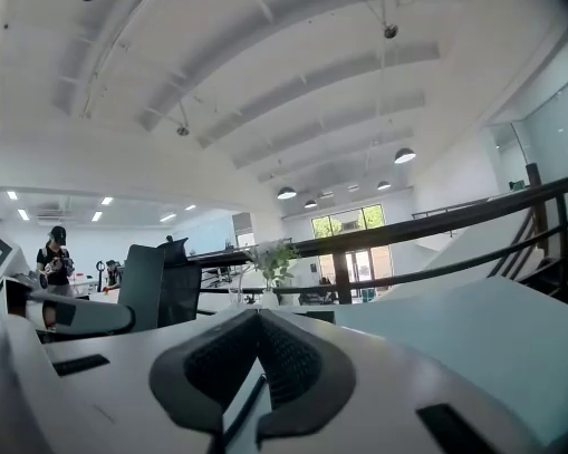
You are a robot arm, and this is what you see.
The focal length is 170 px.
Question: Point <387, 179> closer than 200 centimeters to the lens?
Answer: no

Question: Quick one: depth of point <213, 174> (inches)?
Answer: 167.9 inches.

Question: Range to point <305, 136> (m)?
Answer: Its depth is about 4.244 meters.

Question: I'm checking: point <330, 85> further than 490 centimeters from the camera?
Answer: no

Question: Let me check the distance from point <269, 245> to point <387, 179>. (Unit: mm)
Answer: Close to 6875 millimeters.

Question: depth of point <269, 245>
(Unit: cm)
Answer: Approximately 60.1 centimeters.

